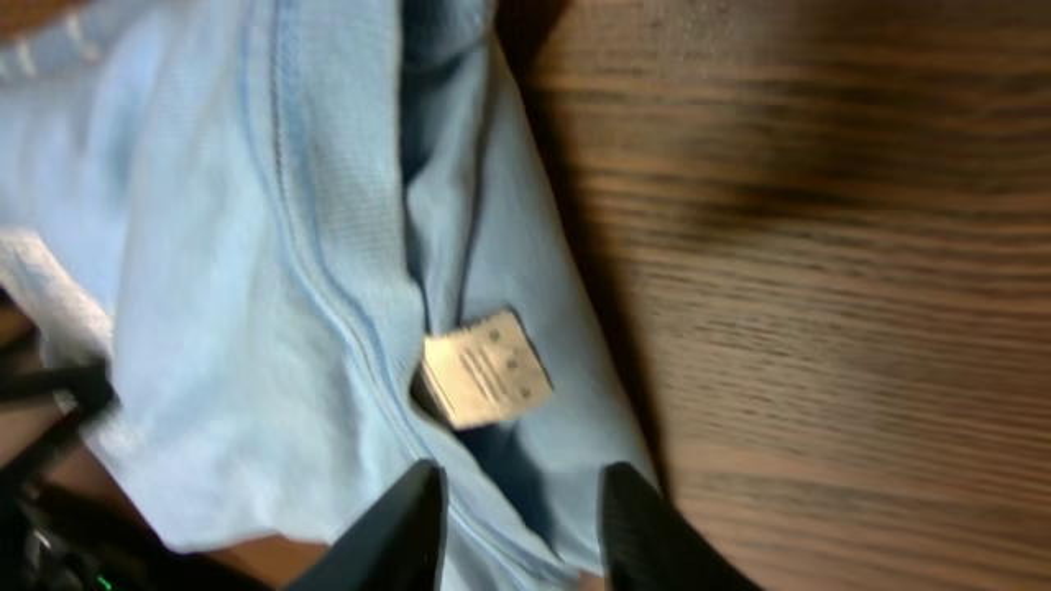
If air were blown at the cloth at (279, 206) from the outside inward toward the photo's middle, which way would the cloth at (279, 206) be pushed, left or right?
right
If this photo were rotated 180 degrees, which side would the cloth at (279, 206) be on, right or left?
right
